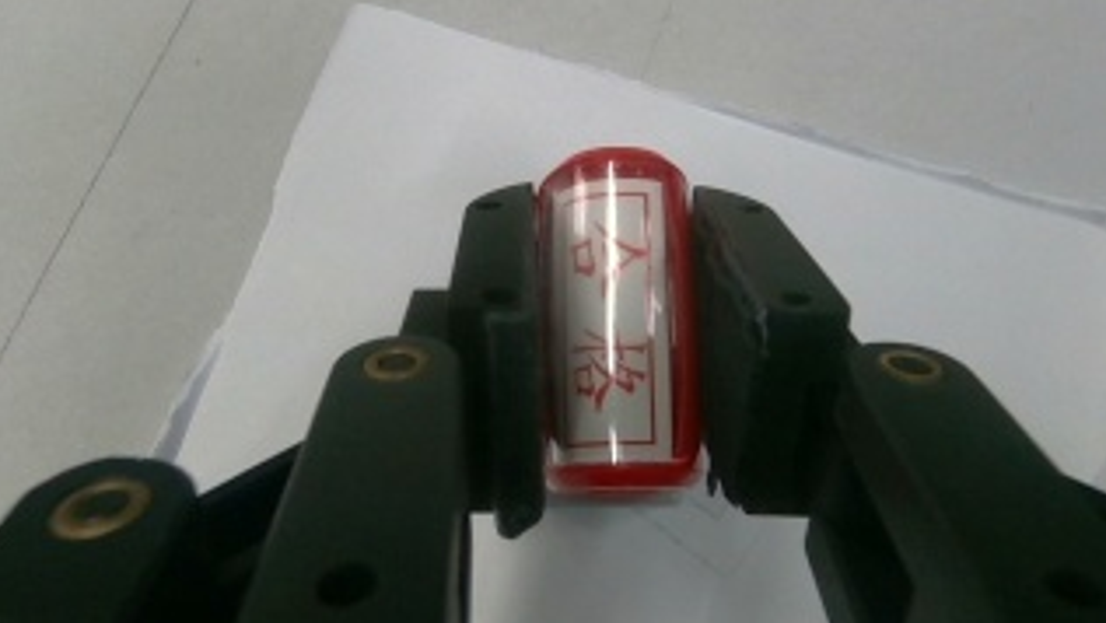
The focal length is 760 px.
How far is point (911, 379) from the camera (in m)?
0.077
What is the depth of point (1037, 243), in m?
0.141
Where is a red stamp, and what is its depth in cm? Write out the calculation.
Location: (617, 327)
Opposite edges: (614, 148), (624, 491)
Span in the image = sqrt((624 - 614)^2 + (491 - 148)^2) = 343 px
Real span ≈ 4.8 cm
Depth = focal length * real span / span in the image = 760 * 4.8 / 343 = 10.6 cm
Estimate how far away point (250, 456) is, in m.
0.131
